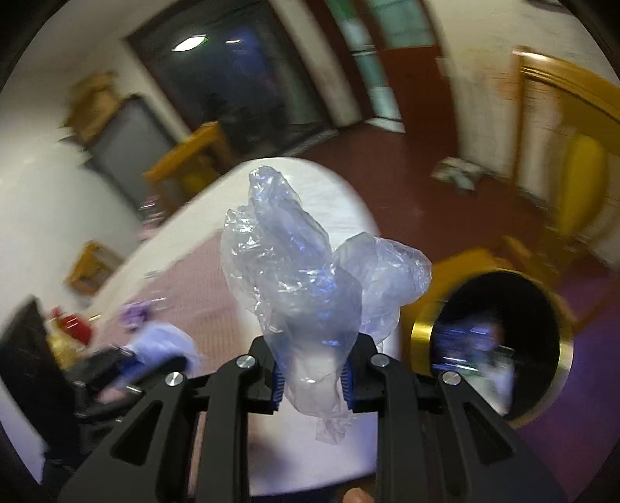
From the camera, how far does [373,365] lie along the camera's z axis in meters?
0.076

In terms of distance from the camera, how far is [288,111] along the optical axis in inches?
96.93

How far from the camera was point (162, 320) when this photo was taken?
0.376 meters

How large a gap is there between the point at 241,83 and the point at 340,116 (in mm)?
1213

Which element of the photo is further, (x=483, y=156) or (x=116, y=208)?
(x=116, y=208)

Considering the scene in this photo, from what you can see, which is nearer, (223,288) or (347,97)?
(223,288)

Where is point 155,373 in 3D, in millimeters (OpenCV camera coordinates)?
(-107, 80, 118)

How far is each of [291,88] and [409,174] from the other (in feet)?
6.035

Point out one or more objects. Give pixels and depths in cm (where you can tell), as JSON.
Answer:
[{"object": "crumpled plastic bag", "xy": [310, 279]}, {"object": "trash bin", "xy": [422, 337], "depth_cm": 30.4}]

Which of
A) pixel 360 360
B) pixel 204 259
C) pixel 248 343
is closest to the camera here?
pixel 360 360

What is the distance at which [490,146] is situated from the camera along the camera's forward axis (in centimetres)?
107.0

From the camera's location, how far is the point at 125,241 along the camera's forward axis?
54.31 inches

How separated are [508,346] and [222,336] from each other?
18.71 inches

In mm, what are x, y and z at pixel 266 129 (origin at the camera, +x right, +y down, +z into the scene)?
(-563, -1501, 2492)

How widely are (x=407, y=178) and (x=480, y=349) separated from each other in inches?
57.86

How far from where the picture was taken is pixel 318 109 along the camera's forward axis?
2.444m

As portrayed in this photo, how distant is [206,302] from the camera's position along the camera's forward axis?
0.352m

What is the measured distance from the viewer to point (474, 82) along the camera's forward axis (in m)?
0.834
